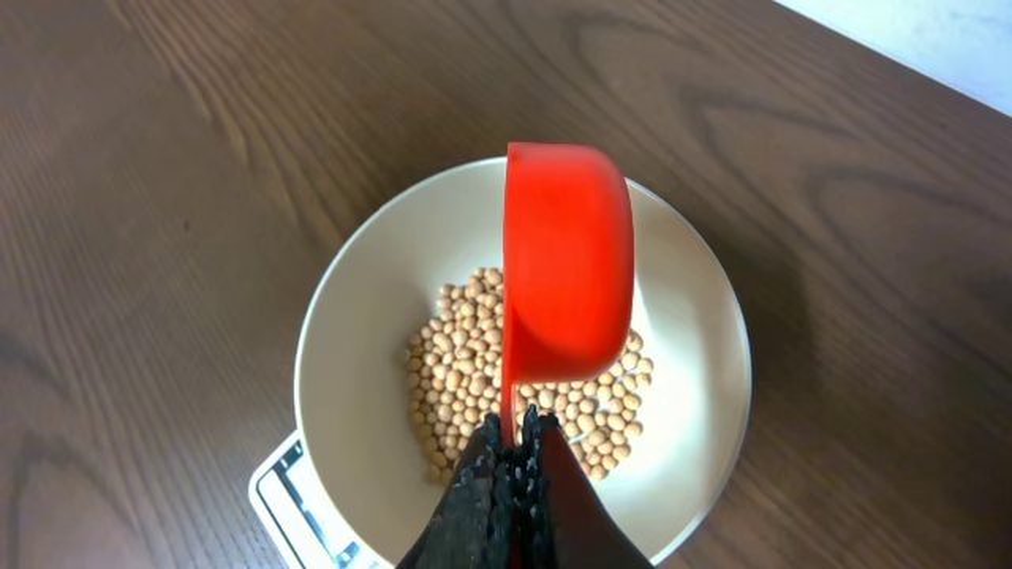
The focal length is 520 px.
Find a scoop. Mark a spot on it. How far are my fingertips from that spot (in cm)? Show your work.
Where the fingertips would meet: at (500, 470), depth ~ 9.5 cm
Scoop: at (566, 215), depth ~ 9.7 cm
Ahead = object depth - fingertip depth = 9.7 - 9.5 = 0.2 cm
Right of the fingertips ~ 1.3 cm
Down from the fingertips ~ -4.7 cm
Straight-line distance = sqrt(ahead**2 + right**2 + down**2) = sqrt(0.2**2 + 1.3**2 + (-4.7)**2) = 4.9 cm
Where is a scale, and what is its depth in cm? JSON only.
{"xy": [310, 535], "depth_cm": 25.7}
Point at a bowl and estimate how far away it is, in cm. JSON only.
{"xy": [430, 237], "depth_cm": 24.2}
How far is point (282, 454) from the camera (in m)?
0.28
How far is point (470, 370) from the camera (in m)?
0.24
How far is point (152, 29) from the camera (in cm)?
45.4
